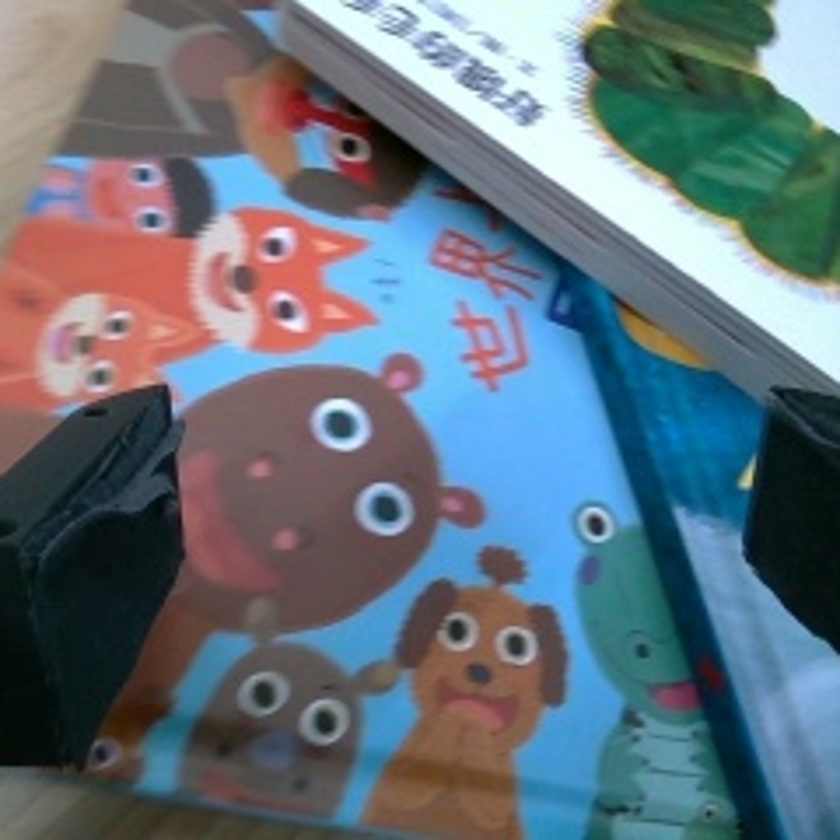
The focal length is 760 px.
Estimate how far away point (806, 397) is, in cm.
8.8
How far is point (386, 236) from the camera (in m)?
0.14
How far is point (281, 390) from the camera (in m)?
0.13
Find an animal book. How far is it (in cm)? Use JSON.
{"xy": [418, 673], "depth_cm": 11.5}
